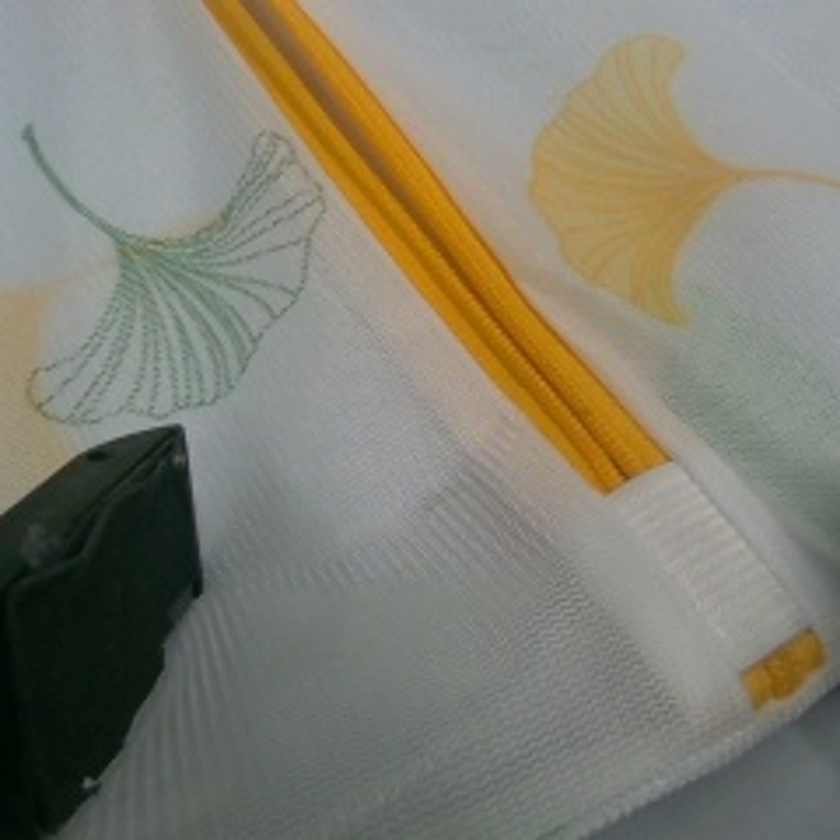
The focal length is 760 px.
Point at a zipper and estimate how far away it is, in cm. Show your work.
Location: (362, 148)
Endpoints: (399, 262), (459, 213)
Size in pixels = sqrt((459 - 399)^2 + (262 - 213)^2) = 77 px
Actual size: about 1.3 cm
Depth = focal length * actual size / size in pixels = 760 * 1.3 / 77 = 12.8 cm
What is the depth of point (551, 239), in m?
0.118
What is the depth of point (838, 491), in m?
0.091
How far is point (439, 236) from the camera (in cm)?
11.7
